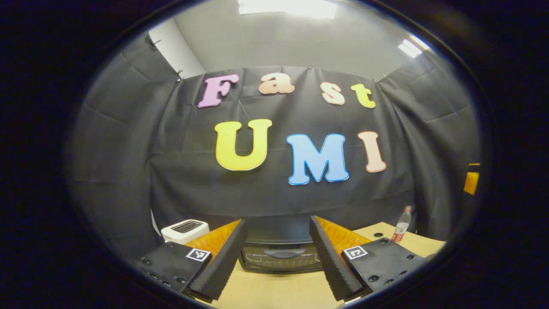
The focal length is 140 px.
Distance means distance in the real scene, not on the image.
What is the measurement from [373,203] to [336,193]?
0.978ft

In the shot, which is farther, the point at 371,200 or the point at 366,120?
the point at 366,120

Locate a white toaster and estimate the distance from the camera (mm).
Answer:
(185, 229), 401 mm

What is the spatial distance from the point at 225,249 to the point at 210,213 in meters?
0.725

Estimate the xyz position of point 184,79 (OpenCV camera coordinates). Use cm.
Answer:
(-95.8, -92.8, 99.8)

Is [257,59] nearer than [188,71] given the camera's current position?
No

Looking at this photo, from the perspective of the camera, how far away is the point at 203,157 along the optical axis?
0.740 metres

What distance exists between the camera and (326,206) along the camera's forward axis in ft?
2.220

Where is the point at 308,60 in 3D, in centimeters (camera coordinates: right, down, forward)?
(59.8, -193.1, 180.5)

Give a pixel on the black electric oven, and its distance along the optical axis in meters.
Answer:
(281, 253), 0.300 meters

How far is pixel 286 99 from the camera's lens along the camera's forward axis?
34.43 inches

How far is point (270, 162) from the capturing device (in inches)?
29.50

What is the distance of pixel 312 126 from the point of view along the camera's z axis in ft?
2.684

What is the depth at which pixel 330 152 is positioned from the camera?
2.505 feet

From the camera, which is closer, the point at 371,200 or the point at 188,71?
the point at 371,200

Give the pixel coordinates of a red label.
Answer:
(397,236)

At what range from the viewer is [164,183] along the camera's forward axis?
2.186 feet

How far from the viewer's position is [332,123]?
2.710 feet

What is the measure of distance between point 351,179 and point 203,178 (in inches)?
34.17

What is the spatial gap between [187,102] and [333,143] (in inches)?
46.14
